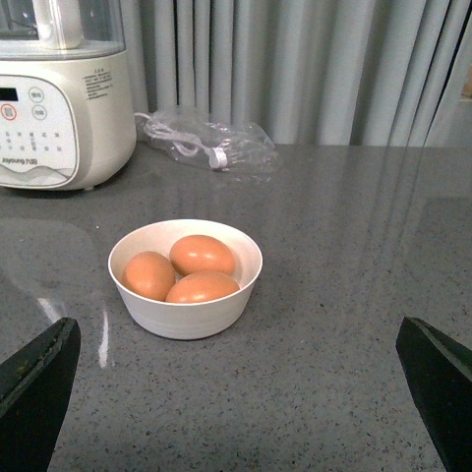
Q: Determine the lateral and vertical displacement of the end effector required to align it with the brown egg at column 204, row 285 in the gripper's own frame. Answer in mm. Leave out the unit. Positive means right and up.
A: -5, -96
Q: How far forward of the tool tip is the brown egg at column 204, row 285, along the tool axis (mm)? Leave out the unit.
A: 148
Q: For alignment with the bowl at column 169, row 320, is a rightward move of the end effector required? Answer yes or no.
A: No
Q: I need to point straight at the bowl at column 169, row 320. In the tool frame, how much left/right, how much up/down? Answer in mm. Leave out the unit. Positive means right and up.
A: -29, -111
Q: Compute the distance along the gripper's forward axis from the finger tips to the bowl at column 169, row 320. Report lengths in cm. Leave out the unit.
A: 12.8
